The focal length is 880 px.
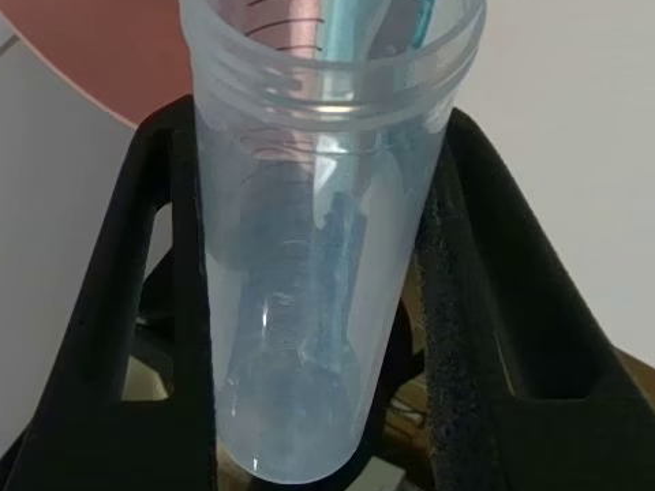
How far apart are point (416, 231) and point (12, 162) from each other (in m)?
0.409

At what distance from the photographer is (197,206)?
0.108 metres

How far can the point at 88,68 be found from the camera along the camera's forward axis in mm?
274

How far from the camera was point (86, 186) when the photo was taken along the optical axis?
57.4 centimetres

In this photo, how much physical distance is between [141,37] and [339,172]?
0.632 feet

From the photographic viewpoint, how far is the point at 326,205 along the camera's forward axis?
0.107 m

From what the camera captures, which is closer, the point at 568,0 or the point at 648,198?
the point at 568,0

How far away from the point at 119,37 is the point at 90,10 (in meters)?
0.013

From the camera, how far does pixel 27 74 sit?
1.466ft

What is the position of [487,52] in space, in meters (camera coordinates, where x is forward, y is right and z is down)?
(0.292, 0.052, -0.064)

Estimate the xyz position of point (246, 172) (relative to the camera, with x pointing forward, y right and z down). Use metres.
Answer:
(0.106, -0.010, -0.009)

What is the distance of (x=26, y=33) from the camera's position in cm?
26.8

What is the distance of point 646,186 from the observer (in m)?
0.300

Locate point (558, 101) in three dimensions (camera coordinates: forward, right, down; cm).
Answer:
(29.1, 7.4, -4.7)

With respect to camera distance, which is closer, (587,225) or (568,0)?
(568,0)

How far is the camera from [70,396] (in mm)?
80

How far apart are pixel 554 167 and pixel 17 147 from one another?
0.978 feet

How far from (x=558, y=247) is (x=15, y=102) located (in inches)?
11.19

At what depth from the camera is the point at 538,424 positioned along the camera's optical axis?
0.079 metres
